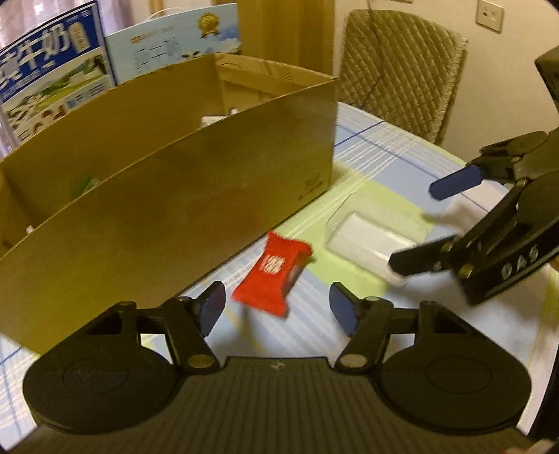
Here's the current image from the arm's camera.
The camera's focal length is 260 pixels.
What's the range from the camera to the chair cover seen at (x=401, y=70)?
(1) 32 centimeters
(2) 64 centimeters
2
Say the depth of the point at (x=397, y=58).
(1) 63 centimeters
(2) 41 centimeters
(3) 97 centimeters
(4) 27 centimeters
1
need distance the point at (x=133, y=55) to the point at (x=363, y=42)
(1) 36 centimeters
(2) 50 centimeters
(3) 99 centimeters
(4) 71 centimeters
4
